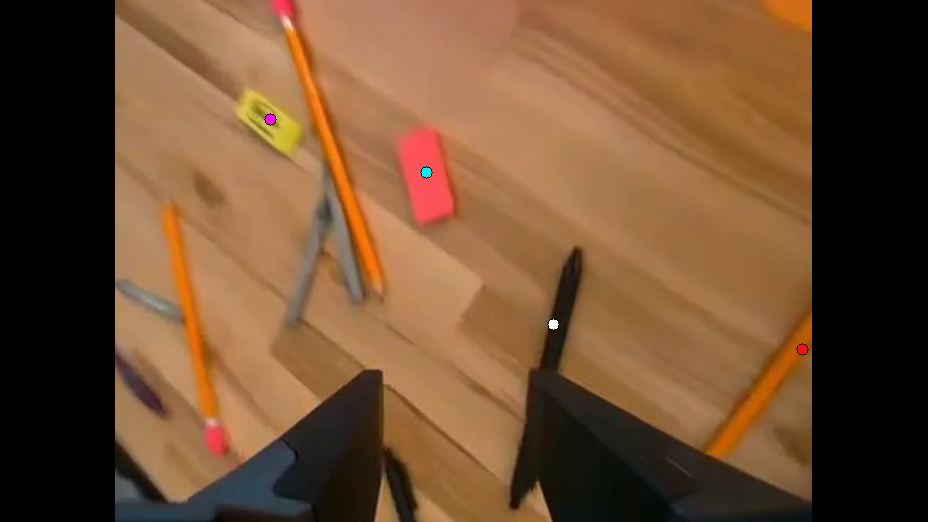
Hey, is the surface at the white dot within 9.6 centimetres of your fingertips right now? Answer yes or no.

No.

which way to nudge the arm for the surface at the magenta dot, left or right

Left.

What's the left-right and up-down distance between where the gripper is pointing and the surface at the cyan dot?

0.2 centimetres to the left, 1.7 centimetres up.

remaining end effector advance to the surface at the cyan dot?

20.3 centimetres.

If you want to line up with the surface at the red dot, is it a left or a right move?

Right.

